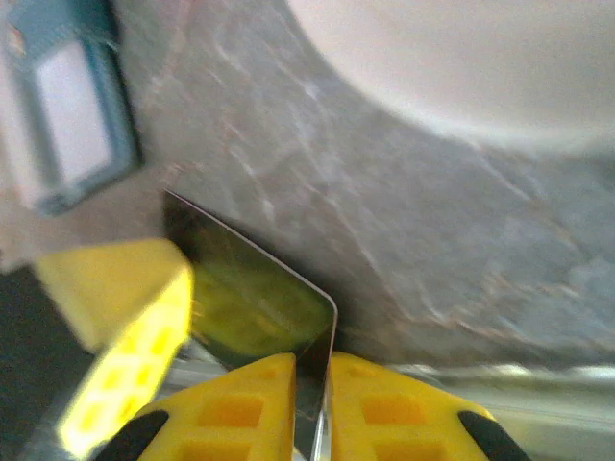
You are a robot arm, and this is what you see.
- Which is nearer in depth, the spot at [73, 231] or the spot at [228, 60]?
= spot at [228, 60]
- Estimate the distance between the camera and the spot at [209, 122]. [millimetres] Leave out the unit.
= 108
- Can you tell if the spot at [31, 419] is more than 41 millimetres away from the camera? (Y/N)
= Y.
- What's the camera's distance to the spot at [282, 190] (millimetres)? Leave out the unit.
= 94
